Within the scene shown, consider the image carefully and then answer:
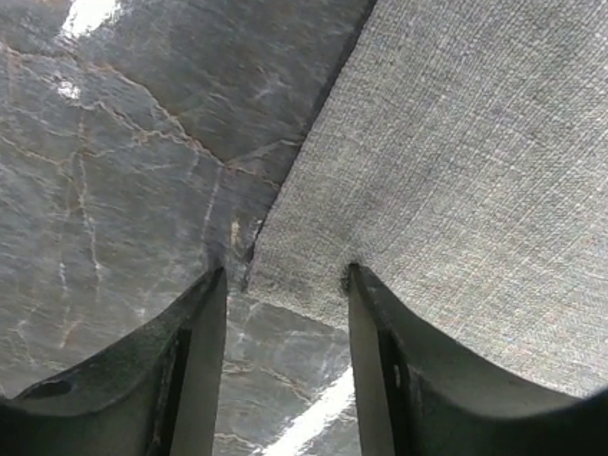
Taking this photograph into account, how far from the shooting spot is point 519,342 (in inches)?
6.61

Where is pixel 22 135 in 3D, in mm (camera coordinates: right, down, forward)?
(-65, -21, 127)

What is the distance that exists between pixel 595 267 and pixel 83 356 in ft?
0.48

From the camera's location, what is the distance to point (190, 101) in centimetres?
12.4

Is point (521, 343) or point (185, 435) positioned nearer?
point (185, 435)

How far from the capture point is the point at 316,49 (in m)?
0.12

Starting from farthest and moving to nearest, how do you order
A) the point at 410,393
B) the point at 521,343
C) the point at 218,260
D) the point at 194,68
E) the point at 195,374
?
the point at 521,343
the point at 218,260
the point at 194,68
the point at 195,374
the point at 410,393

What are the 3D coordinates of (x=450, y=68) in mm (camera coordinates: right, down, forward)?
(32, -35, 122)

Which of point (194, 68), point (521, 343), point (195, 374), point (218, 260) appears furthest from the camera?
point (521, 343)

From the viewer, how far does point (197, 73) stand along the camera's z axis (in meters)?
0.12

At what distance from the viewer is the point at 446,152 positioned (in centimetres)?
13.3

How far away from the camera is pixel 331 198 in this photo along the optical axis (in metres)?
0.14

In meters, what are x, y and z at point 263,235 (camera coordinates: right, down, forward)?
(-0.011, 0.002, 0.144)

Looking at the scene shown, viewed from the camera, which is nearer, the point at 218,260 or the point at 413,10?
the point at 413,10

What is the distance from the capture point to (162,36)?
0.381ft

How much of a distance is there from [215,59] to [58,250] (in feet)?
0.22

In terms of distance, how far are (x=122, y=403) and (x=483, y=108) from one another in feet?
0.33

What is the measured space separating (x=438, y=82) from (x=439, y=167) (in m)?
0.02

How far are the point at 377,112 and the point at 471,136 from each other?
0.02 metres

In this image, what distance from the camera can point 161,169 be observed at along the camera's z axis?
0.13 meters

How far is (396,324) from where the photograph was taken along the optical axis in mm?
105

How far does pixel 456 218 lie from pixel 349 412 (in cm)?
7.7

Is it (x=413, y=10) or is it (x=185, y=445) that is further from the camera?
(x=413, y=10)
